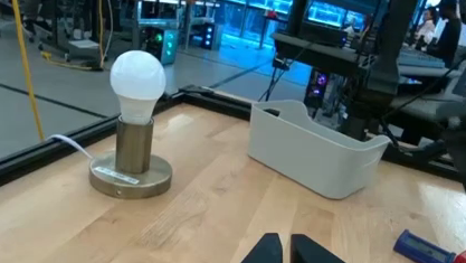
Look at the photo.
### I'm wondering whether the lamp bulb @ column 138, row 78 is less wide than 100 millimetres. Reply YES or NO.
YES

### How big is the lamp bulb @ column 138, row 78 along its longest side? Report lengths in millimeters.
77 millimetres, roughly.

